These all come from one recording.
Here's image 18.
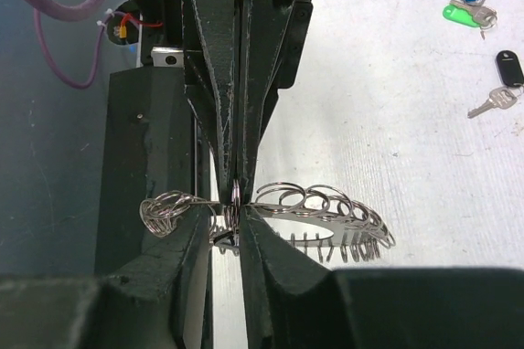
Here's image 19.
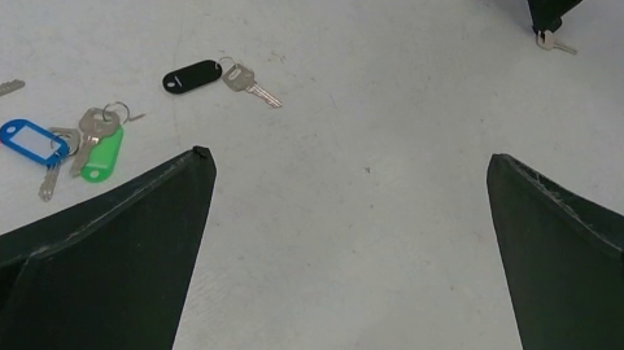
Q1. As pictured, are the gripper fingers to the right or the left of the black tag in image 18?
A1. Left.

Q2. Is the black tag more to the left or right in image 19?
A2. Left.

